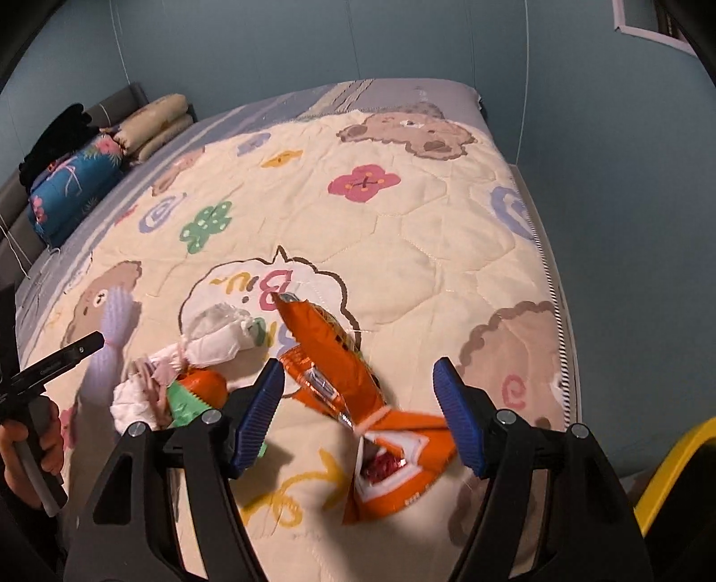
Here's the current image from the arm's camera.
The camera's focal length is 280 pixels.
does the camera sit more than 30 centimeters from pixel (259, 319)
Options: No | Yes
No
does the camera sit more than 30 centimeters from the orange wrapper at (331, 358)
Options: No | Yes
No
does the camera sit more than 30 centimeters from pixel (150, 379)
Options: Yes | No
No
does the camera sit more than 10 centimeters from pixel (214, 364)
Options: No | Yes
Yes
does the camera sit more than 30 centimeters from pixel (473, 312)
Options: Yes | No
No
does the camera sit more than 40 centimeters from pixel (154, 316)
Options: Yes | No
No
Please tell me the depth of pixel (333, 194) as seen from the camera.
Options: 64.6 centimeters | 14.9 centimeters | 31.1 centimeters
31.1 centimeters
